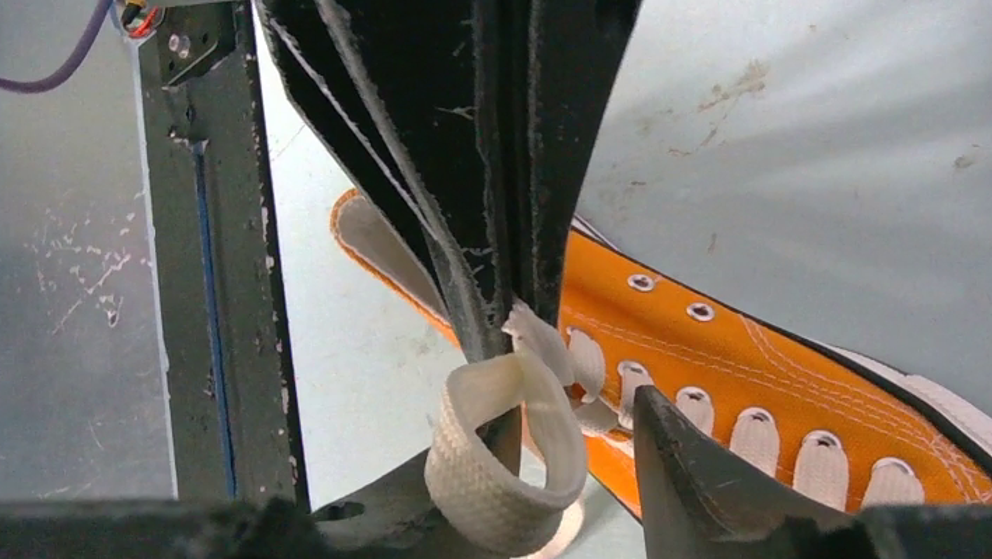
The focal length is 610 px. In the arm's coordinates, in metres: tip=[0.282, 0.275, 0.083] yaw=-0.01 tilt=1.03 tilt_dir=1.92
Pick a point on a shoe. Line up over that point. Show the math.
Shoe: pixel (841, 423)
Spot straight below the gripper: (592, 395)
Gap right in the image ≈ 0.056 m
Gap up in the image ≈ -0.007 m
Image right, in the arm's axes = (cos(yaw), sin(yaw)) = (cos(-0.01), sin(-0.01)) = (1.000, -0.010)
Image up, in the arm's axes = (-sin(yaw), cos(yaw)) = (0.010, 1.000)
Move = gap right · image right + gap up · image up = 0.056 · (1.000, -0.010) + (-0.007) · (0.010, 1.000) = (0.056, -0.008) m
Goal = tip + move = (0.282, 0.275) + (0.056, -0.008) = (0.338, 0.267) m
Length of the move = √(0.056² + (-0.008)²) = 0.057 m
Already lined up (within 0.02 m)? 0.057 ≥ 0.02, so no
